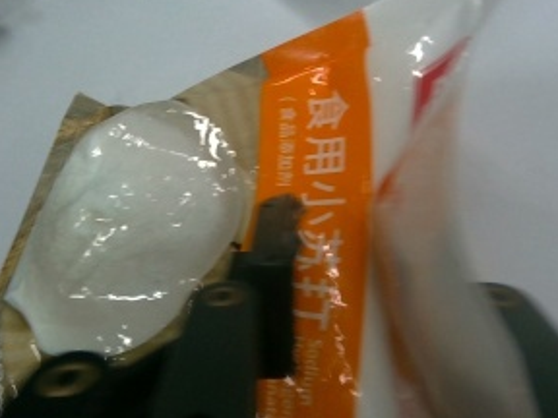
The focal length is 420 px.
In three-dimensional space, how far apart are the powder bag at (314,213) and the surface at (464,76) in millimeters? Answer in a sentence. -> Between the powder bag at (314,213) and the surface at (464,76), the distance is 104mm.
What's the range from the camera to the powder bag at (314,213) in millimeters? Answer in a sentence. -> The camera is separated from the powder bag at (314,213) by 93mm.
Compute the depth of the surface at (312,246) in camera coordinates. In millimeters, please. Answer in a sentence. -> From the viewpoint of this photo, the surface at (312,246) is 90mm away.
